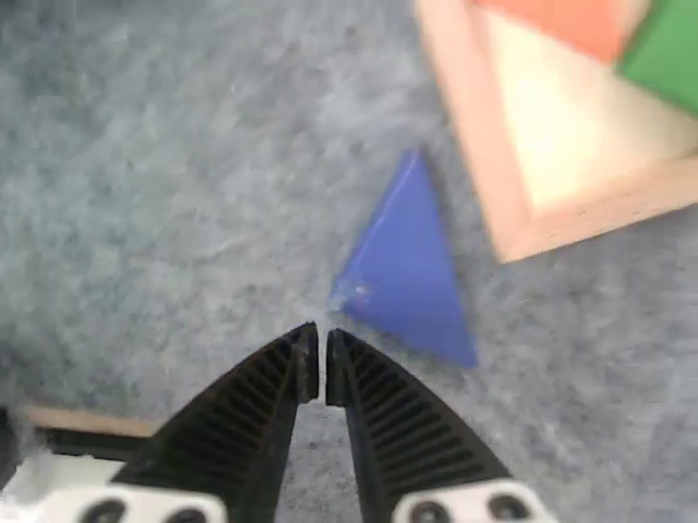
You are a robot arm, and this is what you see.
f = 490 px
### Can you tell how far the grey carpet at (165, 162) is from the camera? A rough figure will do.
13 centimetres

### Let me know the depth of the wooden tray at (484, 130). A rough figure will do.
12 centimetres

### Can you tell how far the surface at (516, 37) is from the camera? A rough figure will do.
11 centimetres

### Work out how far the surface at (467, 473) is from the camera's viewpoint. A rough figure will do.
8 centimetres

